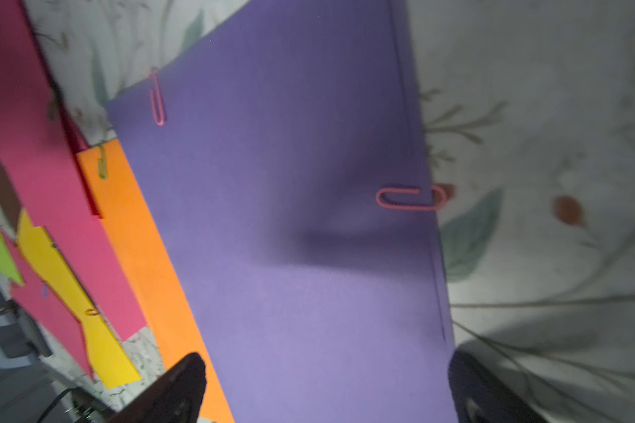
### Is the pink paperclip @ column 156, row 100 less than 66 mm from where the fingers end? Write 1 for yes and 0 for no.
0

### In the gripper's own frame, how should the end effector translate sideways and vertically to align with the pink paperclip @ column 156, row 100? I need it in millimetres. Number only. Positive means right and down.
(-86, -82)

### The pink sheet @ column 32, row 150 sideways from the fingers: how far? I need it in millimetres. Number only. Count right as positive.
-240

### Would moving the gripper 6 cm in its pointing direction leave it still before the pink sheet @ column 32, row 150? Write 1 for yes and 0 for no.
1

